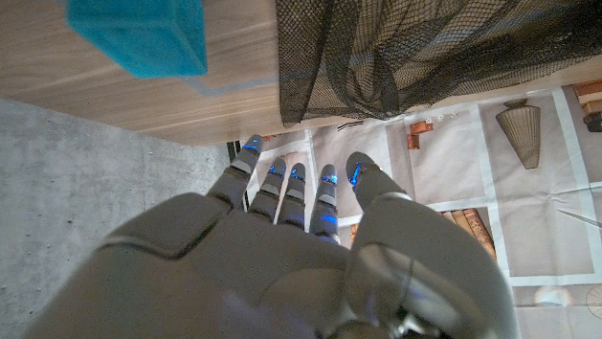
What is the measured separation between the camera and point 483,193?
17.57 inches

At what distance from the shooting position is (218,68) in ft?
0.85

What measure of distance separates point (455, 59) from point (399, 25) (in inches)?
4.52

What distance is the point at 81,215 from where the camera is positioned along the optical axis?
33.6 cm

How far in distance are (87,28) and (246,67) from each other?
0.16m

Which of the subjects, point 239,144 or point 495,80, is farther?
point 239,144

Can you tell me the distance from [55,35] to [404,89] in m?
0.41

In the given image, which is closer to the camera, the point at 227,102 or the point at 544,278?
the point at 227,102

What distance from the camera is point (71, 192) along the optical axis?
12.91 inches

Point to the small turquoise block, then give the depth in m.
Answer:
[142,32], 0.123 m

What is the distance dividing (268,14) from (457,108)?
46.5cm

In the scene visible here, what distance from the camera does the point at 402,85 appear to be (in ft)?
1.08

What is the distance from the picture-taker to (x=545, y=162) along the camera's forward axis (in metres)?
0.42

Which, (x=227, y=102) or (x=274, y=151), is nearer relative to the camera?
(x=227, y=102)

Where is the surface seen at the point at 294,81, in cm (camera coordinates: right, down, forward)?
(-0.9, -10.9, 29.2)

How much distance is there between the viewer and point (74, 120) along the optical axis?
34.4cm

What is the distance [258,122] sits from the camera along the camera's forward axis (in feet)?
1.49

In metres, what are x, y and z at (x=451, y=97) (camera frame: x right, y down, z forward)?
(0.302, -0.134, 0.428)
